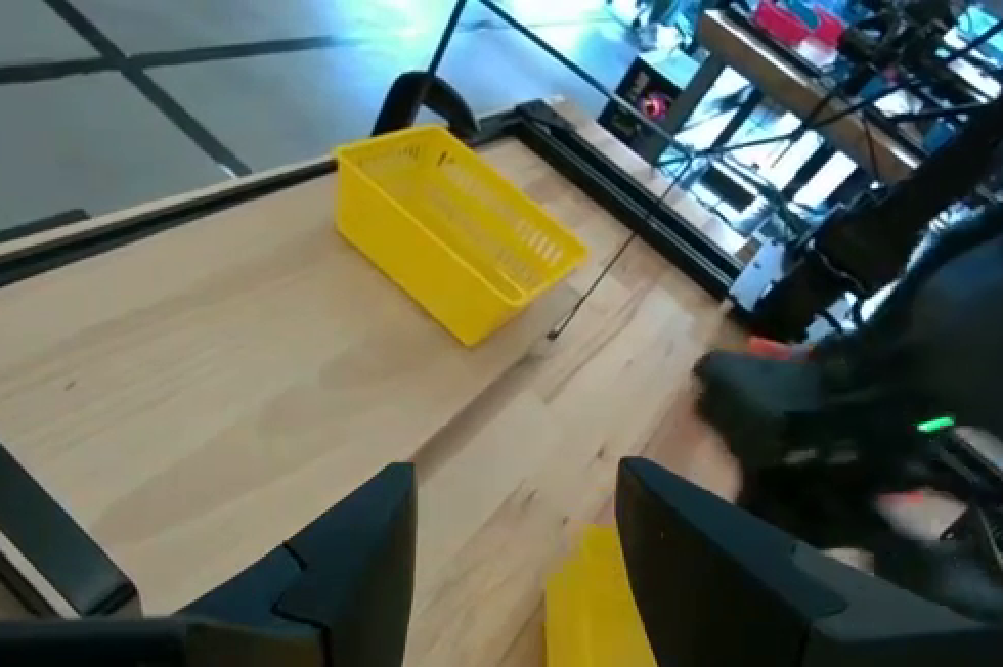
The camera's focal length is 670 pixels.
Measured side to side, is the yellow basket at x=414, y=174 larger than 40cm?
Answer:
no
